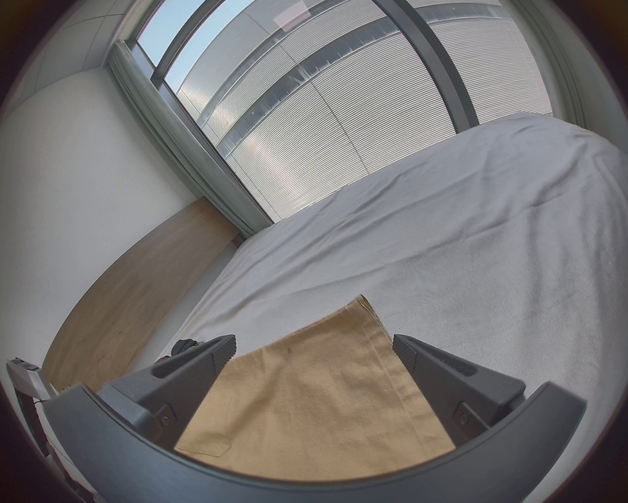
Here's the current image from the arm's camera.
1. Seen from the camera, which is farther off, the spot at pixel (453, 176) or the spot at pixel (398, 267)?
The spot at pixel (453, 176) sits farther back.
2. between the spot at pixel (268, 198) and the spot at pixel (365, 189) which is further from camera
The spot at pixel (268, 198) sits farther back.
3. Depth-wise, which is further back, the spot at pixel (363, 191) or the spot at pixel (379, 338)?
The spot at pixel (363, 191) sits farther back.
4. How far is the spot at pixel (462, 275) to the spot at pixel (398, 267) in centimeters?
They're about 10.0 cm apart.
